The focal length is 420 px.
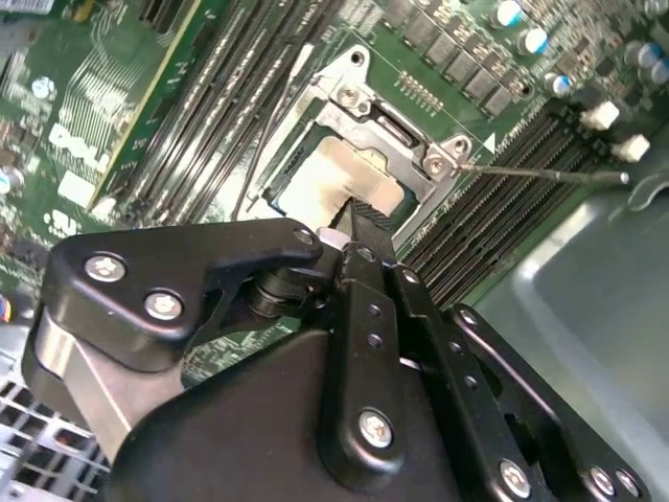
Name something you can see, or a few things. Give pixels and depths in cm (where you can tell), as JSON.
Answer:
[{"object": "cpu", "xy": [329, 173], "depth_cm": 17.4}, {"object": "thin wire lever", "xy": [543, 173]}]

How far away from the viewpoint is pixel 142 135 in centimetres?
15.5

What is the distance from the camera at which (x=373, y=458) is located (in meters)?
0.060

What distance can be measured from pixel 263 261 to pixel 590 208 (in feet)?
0.530

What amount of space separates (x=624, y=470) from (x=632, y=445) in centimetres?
4.4

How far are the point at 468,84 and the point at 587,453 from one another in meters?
0.130

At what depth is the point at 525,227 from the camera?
19.2 centimetres

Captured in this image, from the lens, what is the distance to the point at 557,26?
0.518 feet

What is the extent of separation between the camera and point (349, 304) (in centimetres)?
9.3

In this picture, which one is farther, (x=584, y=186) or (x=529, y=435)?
(x=584, y=186)

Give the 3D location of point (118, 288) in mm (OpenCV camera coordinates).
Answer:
(-36, 7, 70)

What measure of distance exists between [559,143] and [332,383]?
156 millimetres

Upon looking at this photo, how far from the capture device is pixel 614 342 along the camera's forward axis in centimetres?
14.6

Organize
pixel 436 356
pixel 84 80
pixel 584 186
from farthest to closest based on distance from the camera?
pixel 584 186
pixel 84 80
pixel 436 356

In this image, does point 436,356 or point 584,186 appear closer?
point 436,356

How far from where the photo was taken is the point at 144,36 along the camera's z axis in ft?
0.516

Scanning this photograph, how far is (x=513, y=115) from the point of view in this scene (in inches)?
6.78

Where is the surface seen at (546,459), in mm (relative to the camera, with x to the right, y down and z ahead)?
(48, 48, 92)
